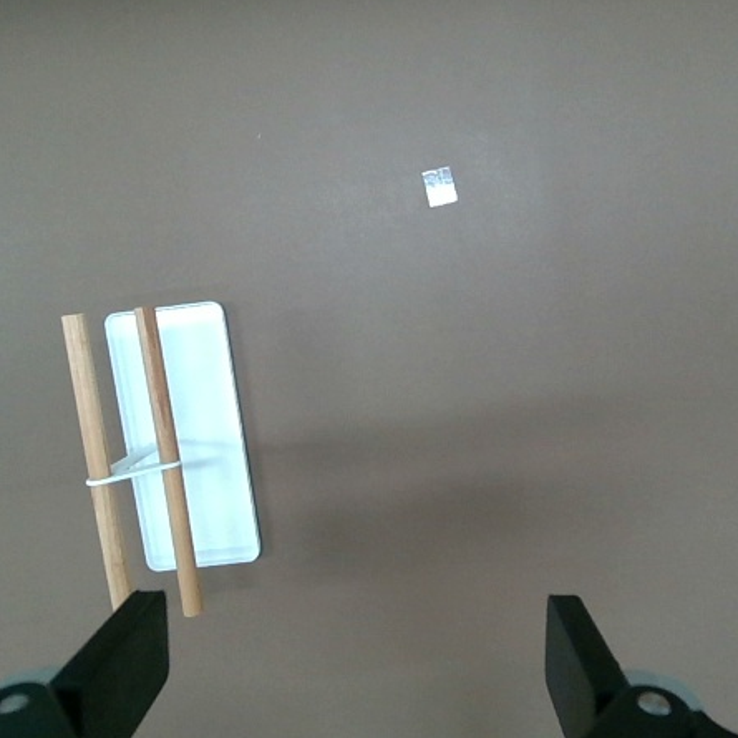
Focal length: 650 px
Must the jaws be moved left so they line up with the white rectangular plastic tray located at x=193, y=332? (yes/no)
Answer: yes
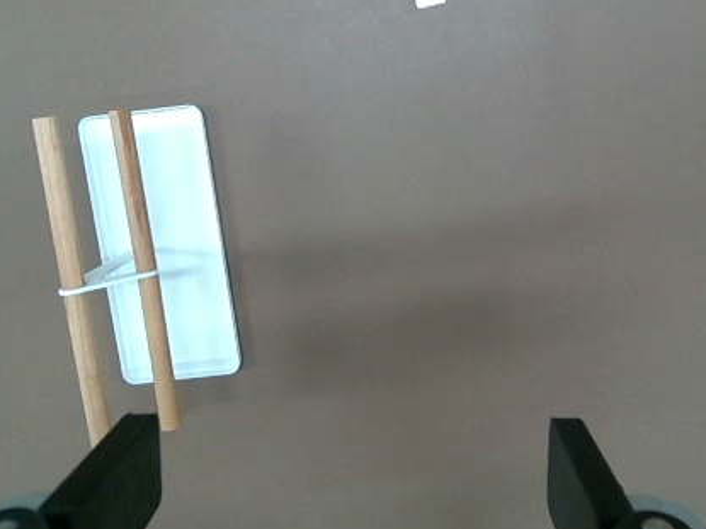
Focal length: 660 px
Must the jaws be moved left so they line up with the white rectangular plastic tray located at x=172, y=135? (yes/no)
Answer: yes
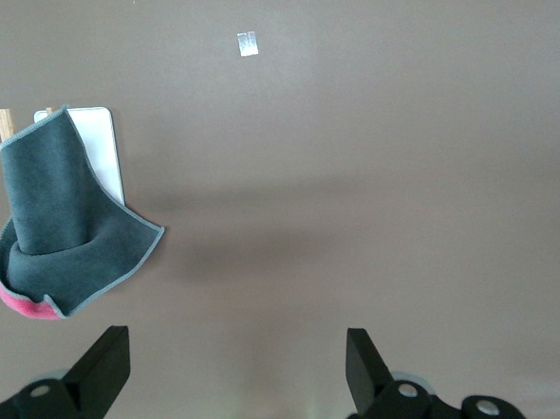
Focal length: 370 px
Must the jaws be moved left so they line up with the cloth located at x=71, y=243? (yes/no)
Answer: yes
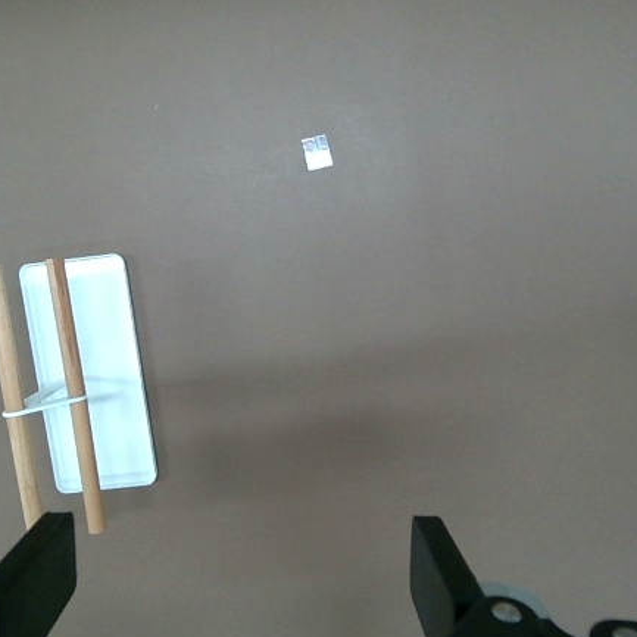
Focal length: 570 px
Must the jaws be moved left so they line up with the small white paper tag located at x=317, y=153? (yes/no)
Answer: no
